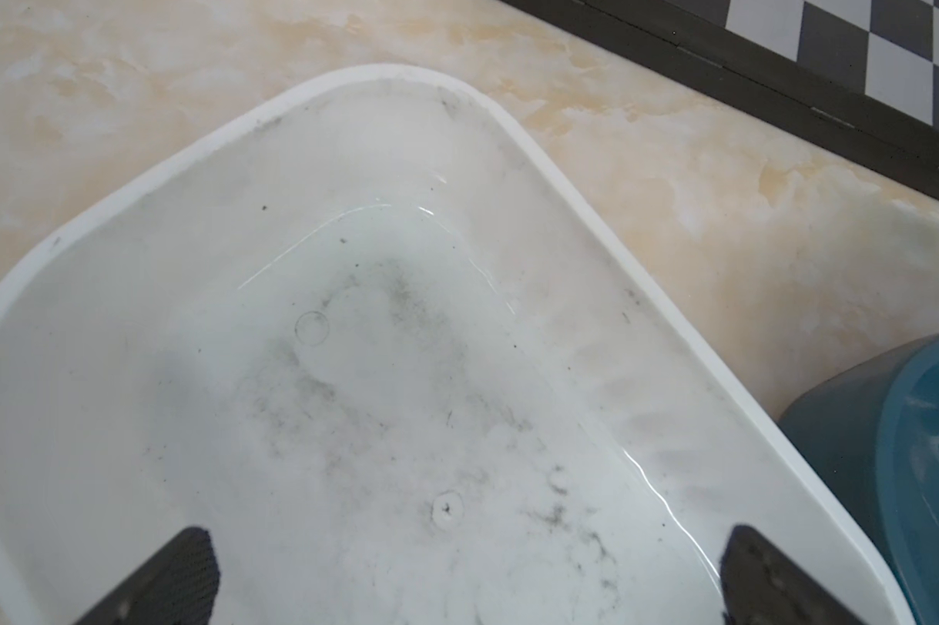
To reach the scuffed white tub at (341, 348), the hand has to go left.
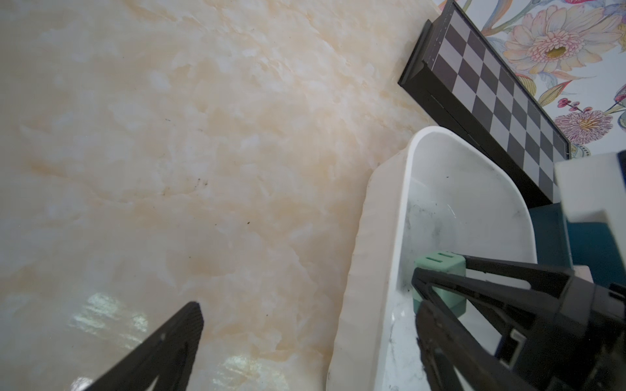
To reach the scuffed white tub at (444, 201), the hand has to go right.
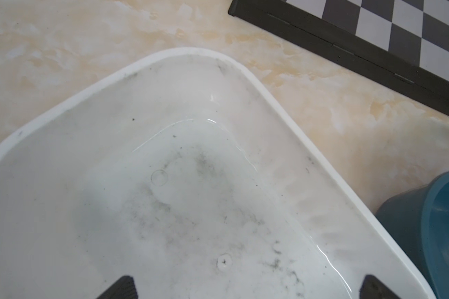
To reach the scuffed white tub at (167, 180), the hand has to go left.
